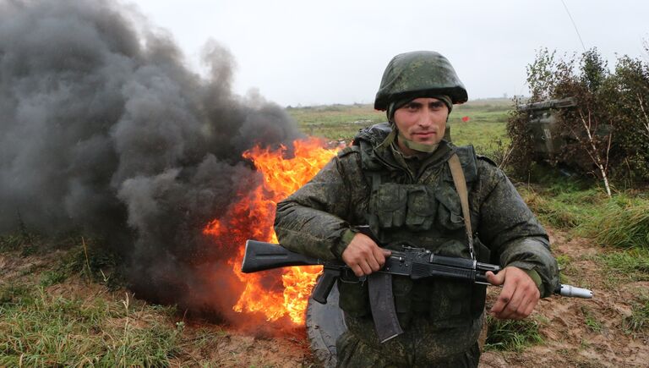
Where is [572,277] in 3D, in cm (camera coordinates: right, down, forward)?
(305, 115, 498)

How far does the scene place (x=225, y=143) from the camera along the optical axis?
808cm

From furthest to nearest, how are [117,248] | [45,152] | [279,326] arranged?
[45,152]
[117,248]
[279,326]

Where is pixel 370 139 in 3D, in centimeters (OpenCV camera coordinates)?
(23, -22, 202)

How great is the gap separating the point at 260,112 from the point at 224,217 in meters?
3.53

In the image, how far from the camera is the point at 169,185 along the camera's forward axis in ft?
20.0

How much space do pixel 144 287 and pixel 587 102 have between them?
9094 millimetres

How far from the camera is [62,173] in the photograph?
7.21 meters

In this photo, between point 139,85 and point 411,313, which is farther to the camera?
point 139,85

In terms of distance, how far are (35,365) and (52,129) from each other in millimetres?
5749

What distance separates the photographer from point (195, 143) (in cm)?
758

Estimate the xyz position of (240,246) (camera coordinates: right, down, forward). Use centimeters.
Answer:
(-119, 89, 575)

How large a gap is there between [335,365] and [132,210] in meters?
3.91

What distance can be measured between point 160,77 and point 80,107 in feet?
5.19

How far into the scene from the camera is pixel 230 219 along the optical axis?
590 cm

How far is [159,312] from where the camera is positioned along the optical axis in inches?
185

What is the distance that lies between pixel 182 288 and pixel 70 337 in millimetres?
1876

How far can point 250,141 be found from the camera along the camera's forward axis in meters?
7.88

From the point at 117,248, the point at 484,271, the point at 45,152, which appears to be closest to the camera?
the point at 484,271

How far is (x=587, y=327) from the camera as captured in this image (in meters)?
3.97

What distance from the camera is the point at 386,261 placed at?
1829mm

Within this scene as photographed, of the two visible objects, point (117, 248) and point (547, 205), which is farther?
point (547, 205)

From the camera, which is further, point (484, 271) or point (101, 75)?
point (101, 75)
